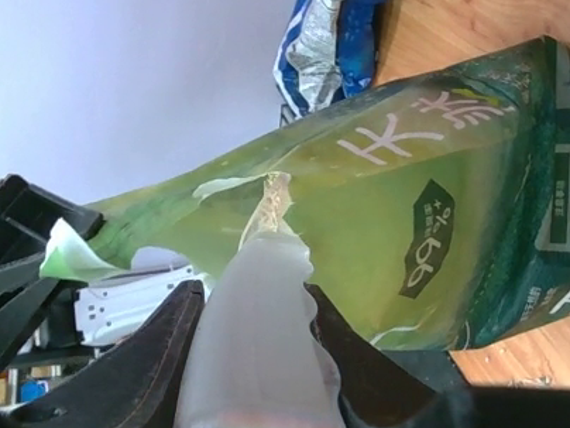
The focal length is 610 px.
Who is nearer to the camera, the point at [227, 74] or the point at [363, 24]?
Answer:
the point at [363, 24]
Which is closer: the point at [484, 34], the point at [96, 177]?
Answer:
the point at [484, 34]
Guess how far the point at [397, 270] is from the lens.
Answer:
around 0.208 m
